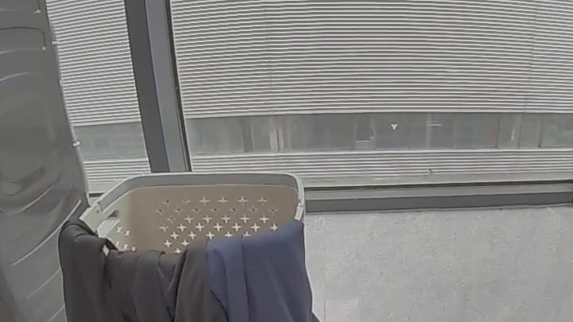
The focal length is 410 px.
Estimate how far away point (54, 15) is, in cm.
111.8
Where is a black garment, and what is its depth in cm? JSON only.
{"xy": [133, 304], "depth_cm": 57.8}
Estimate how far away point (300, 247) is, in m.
0.588
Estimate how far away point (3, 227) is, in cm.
65.3
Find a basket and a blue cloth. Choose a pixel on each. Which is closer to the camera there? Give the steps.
Basket: at (164, 211), depth ≈ 81.6 cm
Blue cloth: at (260, 279), depth ≈ 56.1 cm
Depths: 56.1 < 81.6
Closer: blue cloth
